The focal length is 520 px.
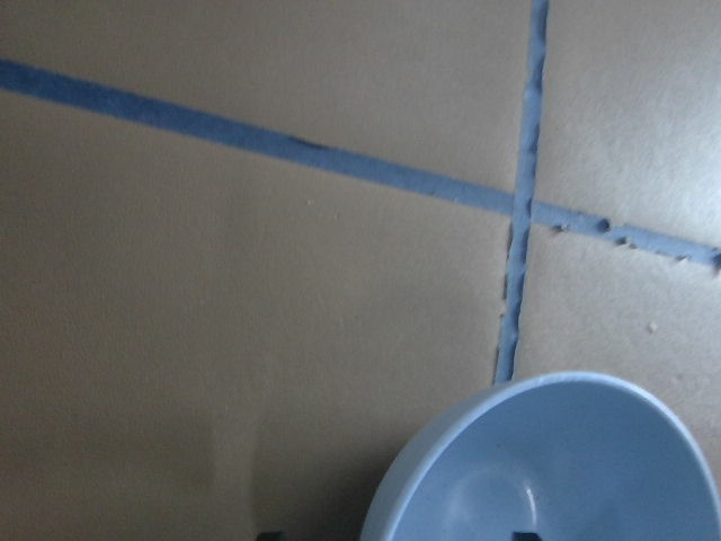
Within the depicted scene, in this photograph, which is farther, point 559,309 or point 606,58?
point 606,58

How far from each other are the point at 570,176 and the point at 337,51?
11.9cm

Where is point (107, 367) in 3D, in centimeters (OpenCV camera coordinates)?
(-8.3, 3.1, 17.1)

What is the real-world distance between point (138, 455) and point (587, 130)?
0.763ft

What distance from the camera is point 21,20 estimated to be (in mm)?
170

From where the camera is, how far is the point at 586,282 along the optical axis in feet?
0.786

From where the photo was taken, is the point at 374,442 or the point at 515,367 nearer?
the point at 374,442

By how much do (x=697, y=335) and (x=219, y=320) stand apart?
0.758ft

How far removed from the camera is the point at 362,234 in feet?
0.671

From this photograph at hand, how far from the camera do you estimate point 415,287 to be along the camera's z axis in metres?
0.211

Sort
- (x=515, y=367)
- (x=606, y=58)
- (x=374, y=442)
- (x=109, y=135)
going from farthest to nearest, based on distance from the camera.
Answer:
(x=606, y=58), (x=515, y=367), (x=374, y=442), (x=109, y=135)

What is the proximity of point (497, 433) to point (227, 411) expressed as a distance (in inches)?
4.03

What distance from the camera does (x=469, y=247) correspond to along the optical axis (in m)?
0.220

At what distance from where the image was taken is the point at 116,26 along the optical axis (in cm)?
18.0

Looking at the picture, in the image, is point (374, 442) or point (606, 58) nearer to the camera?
point (374, 442)

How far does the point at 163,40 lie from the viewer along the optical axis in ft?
0.607

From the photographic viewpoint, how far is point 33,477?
16.2cm

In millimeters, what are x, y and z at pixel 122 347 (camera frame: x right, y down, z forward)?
(-79, 25, 173)

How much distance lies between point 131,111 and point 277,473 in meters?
0.137

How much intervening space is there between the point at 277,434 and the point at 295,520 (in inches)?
1.23

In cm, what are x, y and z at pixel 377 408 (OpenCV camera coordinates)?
(0.6, 5.2, 20.1)

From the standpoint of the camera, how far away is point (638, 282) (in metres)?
0.250

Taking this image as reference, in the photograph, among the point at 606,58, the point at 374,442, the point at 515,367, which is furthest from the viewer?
the point at 606,58
